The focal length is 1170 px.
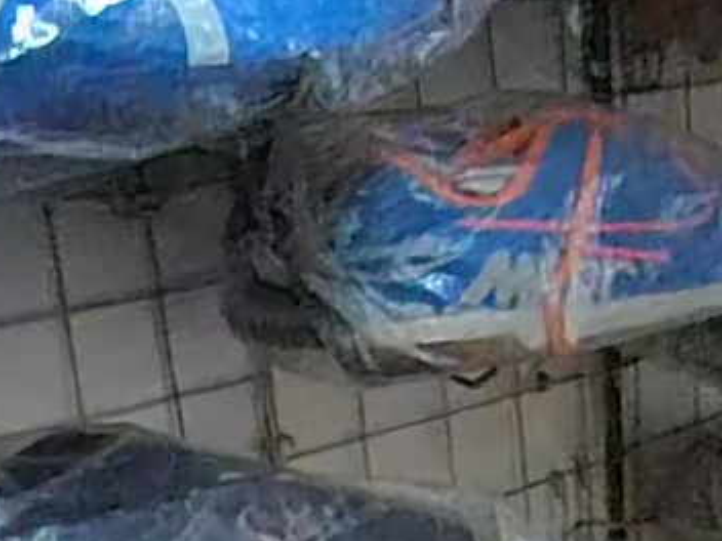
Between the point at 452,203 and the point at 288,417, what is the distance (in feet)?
0.703

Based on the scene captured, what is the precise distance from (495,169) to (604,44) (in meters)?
0.269

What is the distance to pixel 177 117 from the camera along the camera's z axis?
1.232 ft

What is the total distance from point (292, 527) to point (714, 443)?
14.25 inches

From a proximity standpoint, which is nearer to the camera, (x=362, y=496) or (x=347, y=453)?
(x=362, y=496)

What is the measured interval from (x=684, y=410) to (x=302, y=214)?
0.367 metres

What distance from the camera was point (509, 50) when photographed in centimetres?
69.7

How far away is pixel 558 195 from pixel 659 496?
36.7 centimetres

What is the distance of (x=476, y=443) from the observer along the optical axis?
0.689m

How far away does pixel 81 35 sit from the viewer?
14.20 inches

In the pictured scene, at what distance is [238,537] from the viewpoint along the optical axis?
41.0 cm

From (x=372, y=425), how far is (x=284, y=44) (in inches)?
12.01

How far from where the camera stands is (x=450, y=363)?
42.9cm

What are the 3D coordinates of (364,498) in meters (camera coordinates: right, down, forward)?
(0.001, 0.089, 0.450)

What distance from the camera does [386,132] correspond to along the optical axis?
18.35 inches

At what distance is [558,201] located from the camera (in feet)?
1.475

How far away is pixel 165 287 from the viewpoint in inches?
21.99

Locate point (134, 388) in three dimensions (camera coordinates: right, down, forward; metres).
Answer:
(-0.110, 0.058, 0.572)

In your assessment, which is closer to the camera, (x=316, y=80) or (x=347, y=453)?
(x=316, y=80)

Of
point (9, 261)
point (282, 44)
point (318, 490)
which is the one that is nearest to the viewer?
point (282, 44)

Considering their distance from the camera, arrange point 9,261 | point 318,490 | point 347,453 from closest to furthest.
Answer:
point 318,490
point 9,261
point 347,453

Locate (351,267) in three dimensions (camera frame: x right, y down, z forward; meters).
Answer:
(-0.003, -0.001, 0.440)

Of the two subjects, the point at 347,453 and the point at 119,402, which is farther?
the point at 347,453
